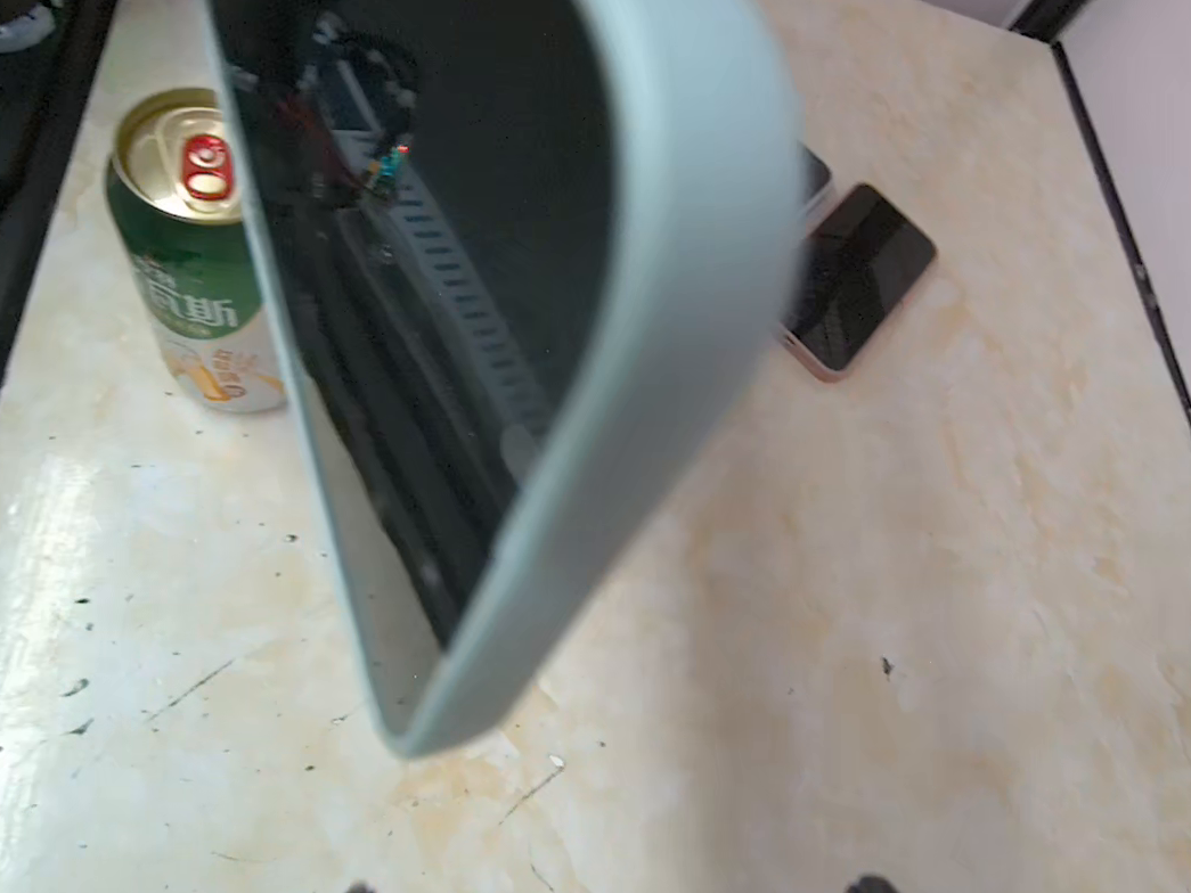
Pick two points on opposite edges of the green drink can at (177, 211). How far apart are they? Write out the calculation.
Actual size ≈ 11.4 cm
Endpoints: (153, 96), (220, 410)
Apparent size = √((220 - 153)² + (410 - 96)²) = 321 px
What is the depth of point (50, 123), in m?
0.36
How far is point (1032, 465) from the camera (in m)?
0.48
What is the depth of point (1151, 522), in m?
0.50
